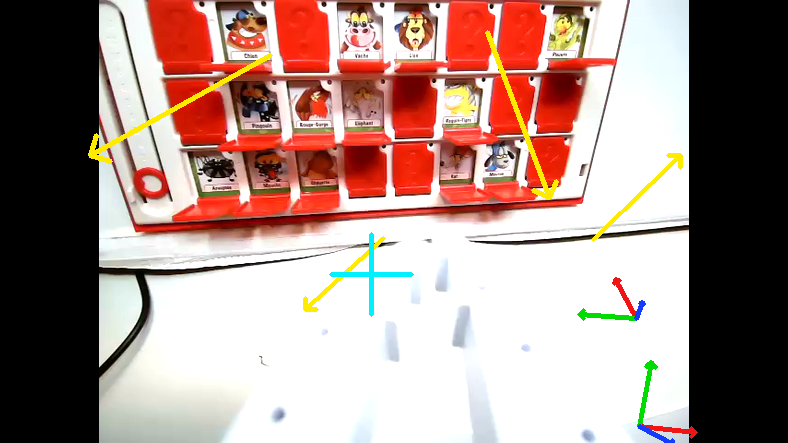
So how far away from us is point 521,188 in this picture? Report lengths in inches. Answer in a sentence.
That's 9 inches.
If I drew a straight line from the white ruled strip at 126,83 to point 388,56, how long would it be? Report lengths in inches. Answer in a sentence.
I get 6 inches.
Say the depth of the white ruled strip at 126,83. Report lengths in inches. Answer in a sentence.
I'd say 7 inches.
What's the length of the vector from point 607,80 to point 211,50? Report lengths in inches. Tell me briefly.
Roughly 10 inches in a straight line.
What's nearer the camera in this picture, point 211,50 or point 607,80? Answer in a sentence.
Point 211,50 is closest.
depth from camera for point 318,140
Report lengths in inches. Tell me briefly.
About 7 inches.
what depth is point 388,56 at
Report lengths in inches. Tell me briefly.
8 inches or so.
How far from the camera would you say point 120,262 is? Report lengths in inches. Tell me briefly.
Roughly 8 inches from the viewpoint.
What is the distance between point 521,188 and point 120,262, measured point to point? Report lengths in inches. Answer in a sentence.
I get 11 inches.
